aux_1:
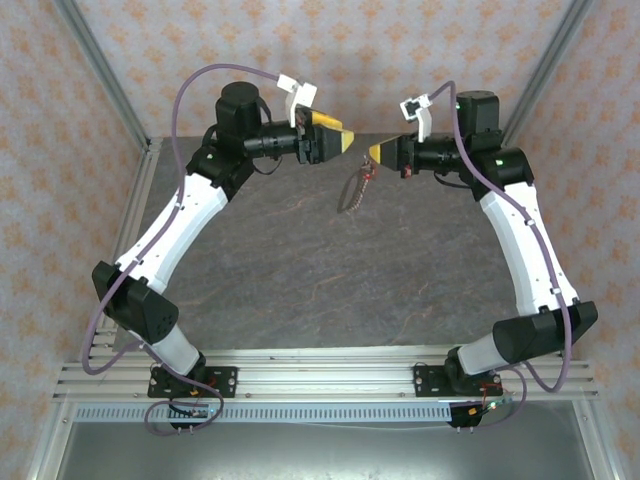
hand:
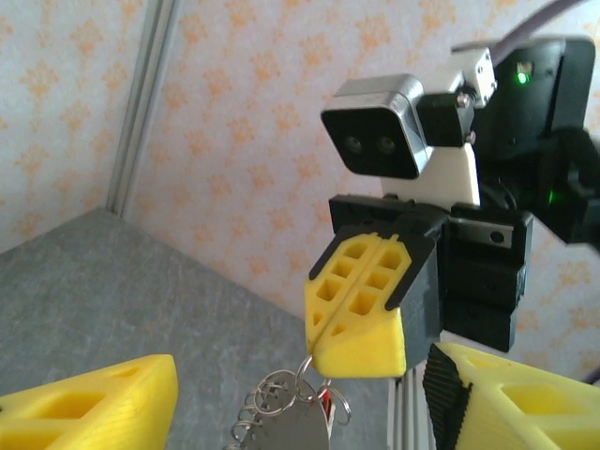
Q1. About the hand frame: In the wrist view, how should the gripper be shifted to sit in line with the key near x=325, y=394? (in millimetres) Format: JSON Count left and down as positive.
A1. {"left_mm": -11, "down_mm": 63}

